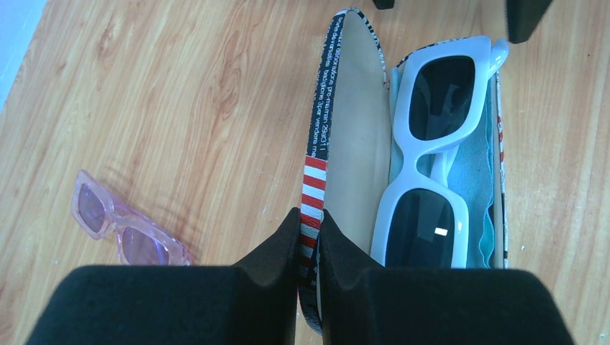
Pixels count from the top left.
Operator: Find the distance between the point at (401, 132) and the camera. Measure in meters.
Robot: The point at (401, 132) sits about 0.164m away.
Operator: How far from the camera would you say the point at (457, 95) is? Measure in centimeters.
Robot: That's 15.8cm.
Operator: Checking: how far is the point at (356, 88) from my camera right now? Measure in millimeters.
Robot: About 160mm from the camera.
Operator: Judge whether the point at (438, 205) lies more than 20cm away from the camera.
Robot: No
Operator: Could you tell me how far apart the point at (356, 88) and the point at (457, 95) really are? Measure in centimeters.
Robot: I get 5.1cm.
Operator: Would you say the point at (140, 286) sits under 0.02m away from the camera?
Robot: No
